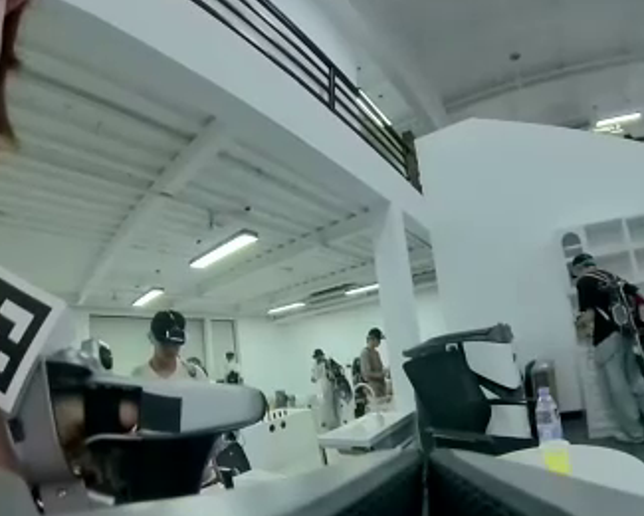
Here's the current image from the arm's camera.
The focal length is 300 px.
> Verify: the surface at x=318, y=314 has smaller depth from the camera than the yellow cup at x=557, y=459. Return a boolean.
false
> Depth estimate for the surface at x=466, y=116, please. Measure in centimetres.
609.9 centimetres or so.
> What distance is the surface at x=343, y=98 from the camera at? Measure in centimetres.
Maybe 286.9 centimetres.
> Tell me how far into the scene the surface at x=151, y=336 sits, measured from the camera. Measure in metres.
1.537 metres from the camera.
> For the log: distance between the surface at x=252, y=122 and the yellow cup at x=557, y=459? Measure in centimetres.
I get 210.1 centimetres.
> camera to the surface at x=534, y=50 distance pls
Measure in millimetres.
Somewhere near 4262 millimetres.
